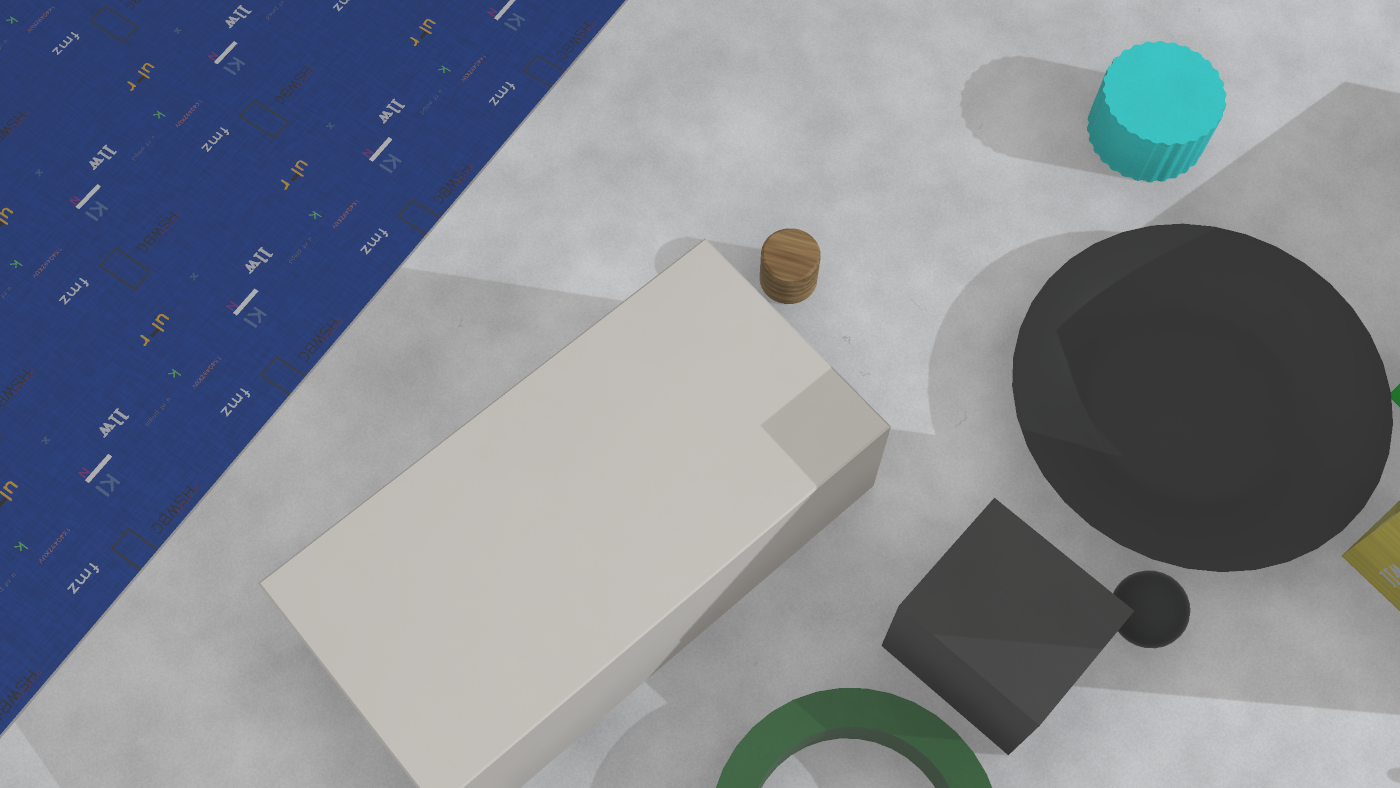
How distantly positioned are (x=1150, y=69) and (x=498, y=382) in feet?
1.011

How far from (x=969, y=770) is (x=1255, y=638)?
0.432ft

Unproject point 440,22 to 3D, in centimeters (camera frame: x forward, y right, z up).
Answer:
(163.2, -27.4, 39.3)

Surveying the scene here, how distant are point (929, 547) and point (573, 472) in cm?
15.2

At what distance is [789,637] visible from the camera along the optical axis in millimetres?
599

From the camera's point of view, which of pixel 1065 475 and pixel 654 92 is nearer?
pixel 1065 475

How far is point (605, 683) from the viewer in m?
0.546

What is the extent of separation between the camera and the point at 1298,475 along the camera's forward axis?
61.4 centimetres

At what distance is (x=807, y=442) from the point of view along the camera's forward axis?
21.96 inches

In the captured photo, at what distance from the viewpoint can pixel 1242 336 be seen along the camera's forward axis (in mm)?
642

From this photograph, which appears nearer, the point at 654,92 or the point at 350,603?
the point at 350,603

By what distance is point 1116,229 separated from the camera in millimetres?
666

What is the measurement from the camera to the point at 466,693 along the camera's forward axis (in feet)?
1.719

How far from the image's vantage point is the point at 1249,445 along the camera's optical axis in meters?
0.624

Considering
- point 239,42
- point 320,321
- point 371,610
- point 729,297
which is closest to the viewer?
point 371,610

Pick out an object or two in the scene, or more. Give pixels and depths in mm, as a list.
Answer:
- cylinder (789, 266): 634 mm
- ball (1153, 609): 573 mm

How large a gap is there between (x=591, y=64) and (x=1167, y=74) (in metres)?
0.253

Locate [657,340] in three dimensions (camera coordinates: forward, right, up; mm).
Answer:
(574, -16, 20)
